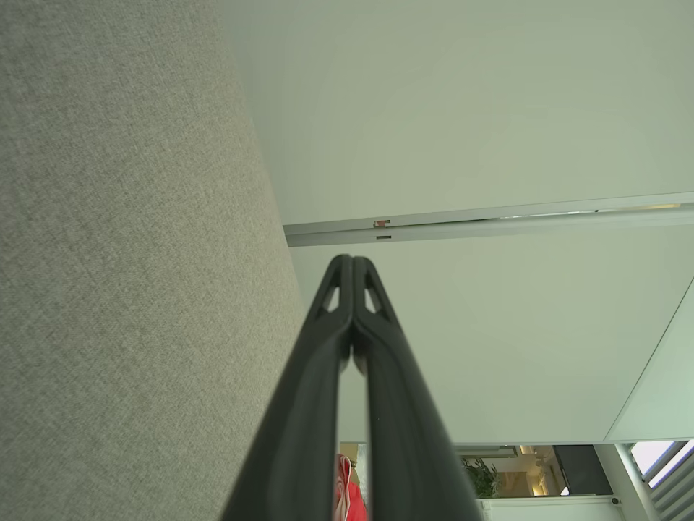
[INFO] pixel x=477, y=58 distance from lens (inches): 23
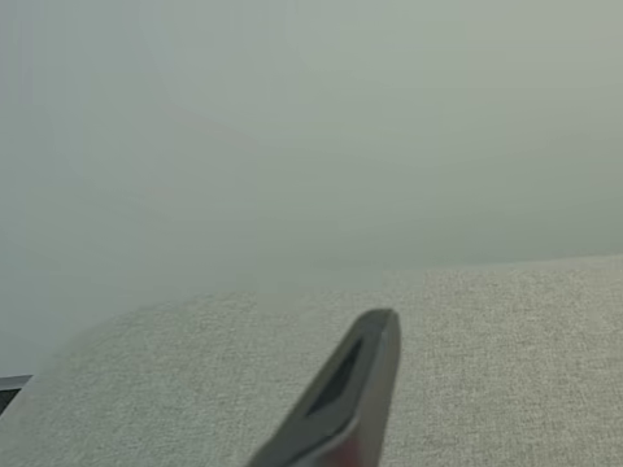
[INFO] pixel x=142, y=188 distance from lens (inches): 27
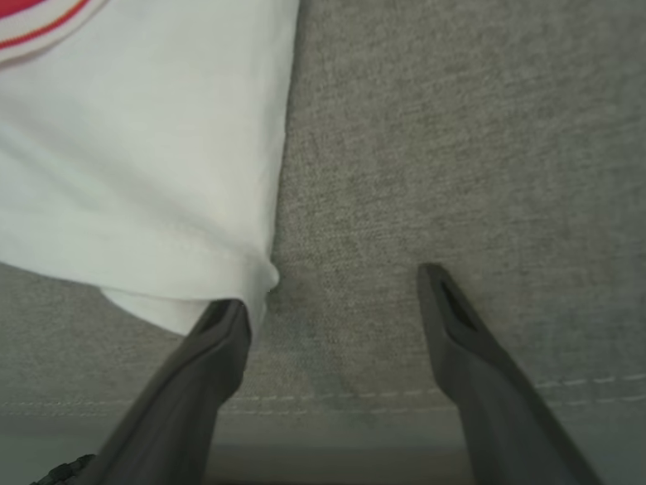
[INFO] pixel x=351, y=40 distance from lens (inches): 4
